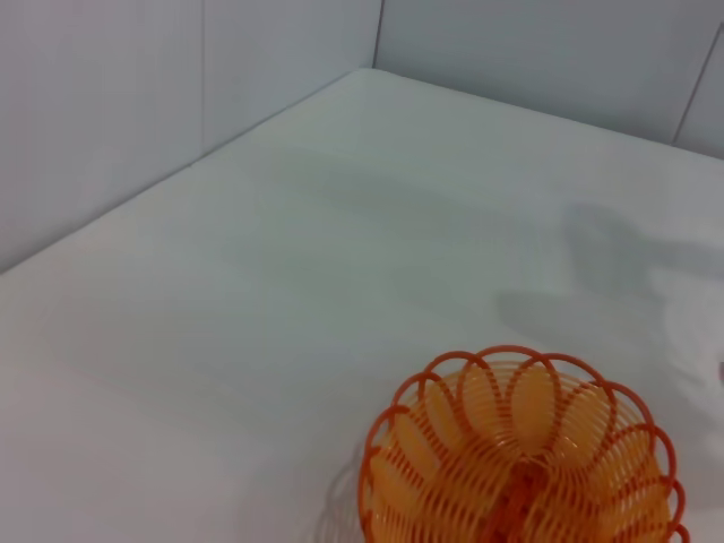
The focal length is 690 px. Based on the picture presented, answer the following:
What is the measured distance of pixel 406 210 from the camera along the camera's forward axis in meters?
0.587

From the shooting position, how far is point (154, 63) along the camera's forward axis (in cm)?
50.3

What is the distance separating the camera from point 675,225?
63.4cm

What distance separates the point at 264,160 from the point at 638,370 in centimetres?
35.9

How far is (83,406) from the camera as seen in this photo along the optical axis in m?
0.362

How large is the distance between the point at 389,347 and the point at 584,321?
15.0 centimetres

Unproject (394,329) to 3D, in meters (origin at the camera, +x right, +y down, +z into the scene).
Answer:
(0.026, 0.036, 0.451)

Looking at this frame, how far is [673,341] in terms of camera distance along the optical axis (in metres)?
0.486

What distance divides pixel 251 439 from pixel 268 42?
1.348 feet

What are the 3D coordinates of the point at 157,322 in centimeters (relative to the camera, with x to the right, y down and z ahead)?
(-12.1, 3.0, 42.4)

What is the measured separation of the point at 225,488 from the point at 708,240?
492mm

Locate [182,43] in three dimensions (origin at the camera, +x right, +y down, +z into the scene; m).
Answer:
(-0.130, -0.175, 0.524)

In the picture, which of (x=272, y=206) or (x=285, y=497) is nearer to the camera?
(x=285, y=497)

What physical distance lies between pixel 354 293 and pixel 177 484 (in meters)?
0.191

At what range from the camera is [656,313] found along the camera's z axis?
51.1 centimetres

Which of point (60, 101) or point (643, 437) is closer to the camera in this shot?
point (643, 437)

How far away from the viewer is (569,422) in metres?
0.372

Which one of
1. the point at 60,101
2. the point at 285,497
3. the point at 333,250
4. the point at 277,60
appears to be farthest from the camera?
the point at 277,60

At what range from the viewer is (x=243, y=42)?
1.969 feet

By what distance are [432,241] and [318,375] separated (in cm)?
18.8

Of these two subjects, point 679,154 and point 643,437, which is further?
point 679,154

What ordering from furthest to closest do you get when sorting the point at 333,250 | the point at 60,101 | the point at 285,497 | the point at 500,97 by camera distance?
the point at 500,97 → the point at 333,250 → the point at 60,101 → the point at 285,497

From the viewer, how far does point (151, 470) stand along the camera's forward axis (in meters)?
0.336
